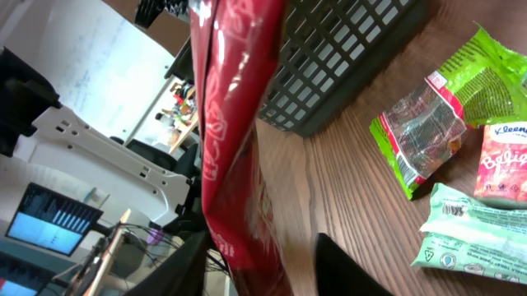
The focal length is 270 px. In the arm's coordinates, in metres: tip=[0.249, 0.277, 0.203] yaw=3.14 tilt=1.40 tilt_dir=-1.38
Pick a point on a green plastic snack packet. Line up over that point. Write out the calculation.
Green plastic snack packet: at (474, 242)
Going straight down, the gripper lands: below the image
Gap right in the image ~ 0.040 m
Gap up in the image ~ 0.060 m
Image right, in the arm's axes = (cos(yaw), sin(yaw)) = (cos(3.14), sin(3.14)) = (-1.000, 0.002)
Image up, in the arm's axes = (-sin(yaw), cos(yaw)) = (-0.002, -1.000)
Move = gap right * image right + gap up * image up = 0.040 * (-1.000, 0.002) + 0.060 * (-0.002, -1.000) = (-0.040, -0.060) m
Goal = tip + move = (0.249, 0.277) + (-0.040, -0.060) = (0.209, 0.217) m
Length of the move = sqrt((-0.040)**2 + (-0.060)**2) = 0.072 m
Already lined up (within 0.02 m)? 0.072 >= 0.02, so no
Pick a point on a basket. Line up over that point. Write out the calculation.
Basket: at (347, 34)
Going straight down, the gripper lands: below the image
Gap right in the image ~ 0.062 m
Gap up in the image ~ 0.396 m
Image right, in the arm's axes = (cos(yaw), sin(yaw)) = (cos(3.14), sin(3.14)) = (-1.000, 0.002)
Image up, in the arm's axes = (-sin(yaw), cos(yaw)) = (-0.002, -1.000)
Move = gap right * image right + gap up * image up = 0.062 * (-1.000, 0.002) + 0.396 * (-0.002, -1.000) = (-0.063, -0.396) m
Goal = tip + move = (0.249, 0.277) + (-0.063, -0.396) = (0.186, -0.119) m
Length of the move = sqrt((-0.063)**2 + (-0.396)**2) = 0.401 m
Already lined up (within 0.02 m)? 0.401 >= 0.02, so no
